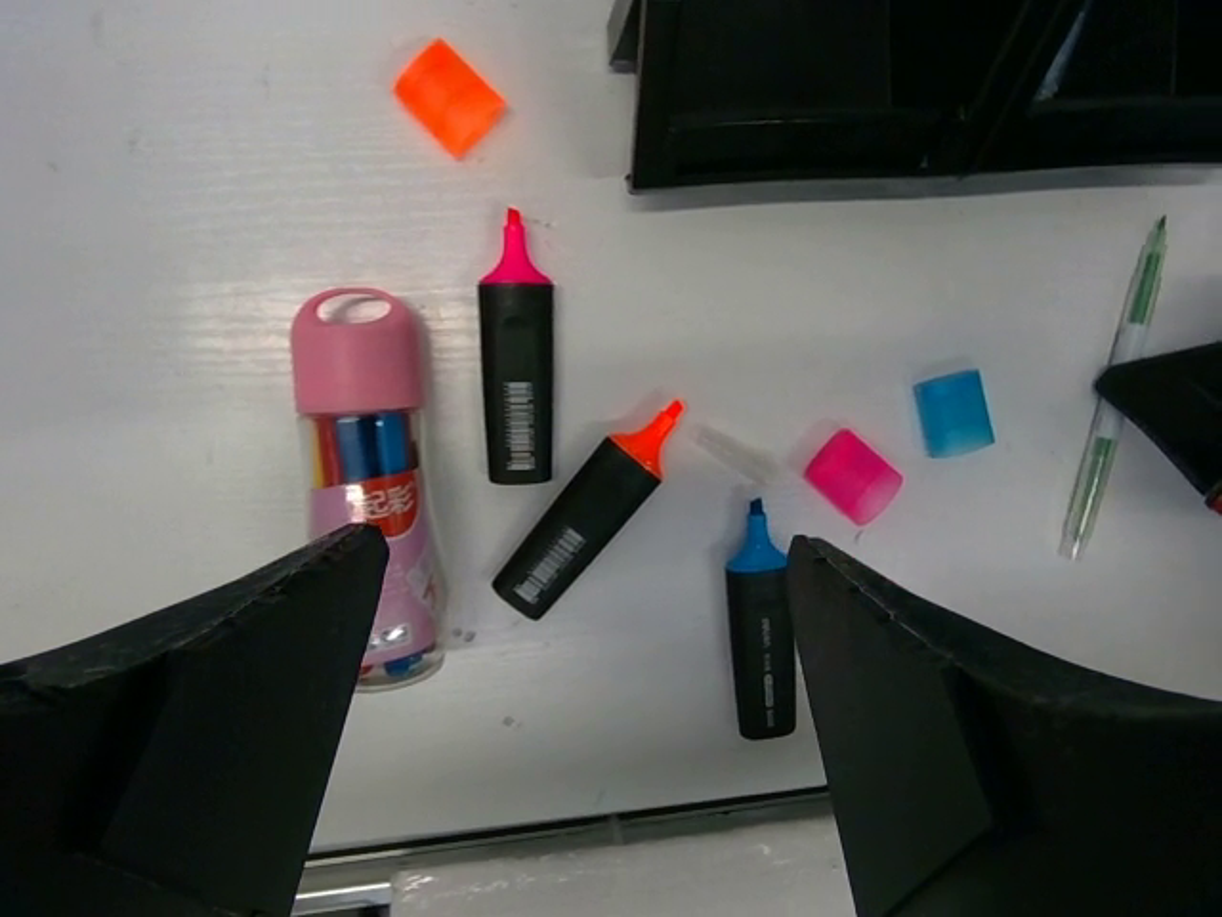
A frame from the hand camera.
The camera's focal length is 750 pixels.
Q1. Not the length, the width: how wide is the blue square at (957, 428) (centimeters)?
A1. 2.6

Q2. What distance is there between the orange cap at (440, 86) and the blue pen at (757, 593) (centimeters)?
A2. 21.7

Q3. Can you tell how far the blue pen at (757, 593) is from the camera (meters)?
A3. 0.292

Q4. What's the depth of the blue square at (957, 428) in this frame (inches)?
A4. 11.7

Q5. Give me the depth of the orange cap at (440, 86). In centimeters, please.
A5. 25.8

